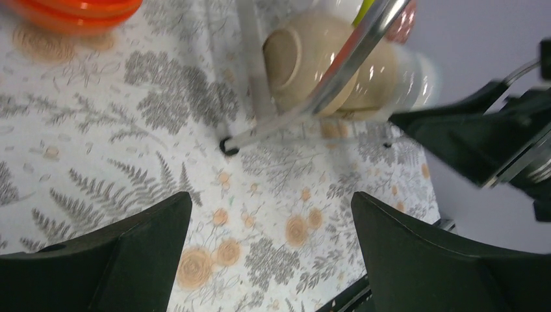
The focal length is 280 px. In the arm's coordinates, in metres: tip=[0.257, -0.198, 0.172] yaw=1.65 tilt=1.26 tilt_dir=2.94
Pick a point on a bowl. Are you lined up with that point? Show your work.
Bowl: pixel (303, 45)
Spot straight below the gripper: (165, 213)
Error right in the picture ≈ 0.073 m
Error up in the picture ≈ 0.157 m
Picture right, in the arm's axes = (cos(yaw), sin(yaw)) = (cos(1.65), sin(1.65)) = (-0.079, 0.997)
Picture up, in the arm's axes = (-sin(yaw), cos(yaw)) = (-0.997, -0.079)
Move = error right * picture right + error up * picture up = 0.073 * (-0.079, 0.997) + 0.157 * (-0.997, -0.079) = (-0.162, 0.060) m
New position = tip + move = (0.257, -0.198) + (-0.162, 0.060) = (0.095, -0.138) m
Distance to move = sqrt((-0.162)^2 + 0.060^2) = 0.173 m
Lined up (within 0.02 m)? 0.173 >= 0.02, so no
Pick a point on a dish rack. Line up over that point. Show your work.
Dish rack: pixel (343, 63)
Spot straight below the gripper: (165, 213)
Error right in the picture ≈ 0.051 m
Error up in the picture ≈ 0.096 m
Picture right, in the arm's axes = (cos(yaw), sin(yaw)) = (cos(1.65), sin(1.65)) = (-0.079, 0.997)
Picture up, in the arm's axes = (-sin(yaw), cos(yaw)) = (-0.997, -0.079)
Move = error right * picture right + error up * picture up = 0.051 * (-0.079, 0.997) + 0.096 * (-0.997, -0.079) = (-0.100, 0.043) m
New position = tip + move = (0.257, -0.198) + (-0.100, 0.043) = (0.157, -0.155) m
Distance to move = sqrt((-0.100)^2 + 0.043^2) = 0.109 m
Lined up already (within 0.02 m)? 0.109 >= 0.02, so no
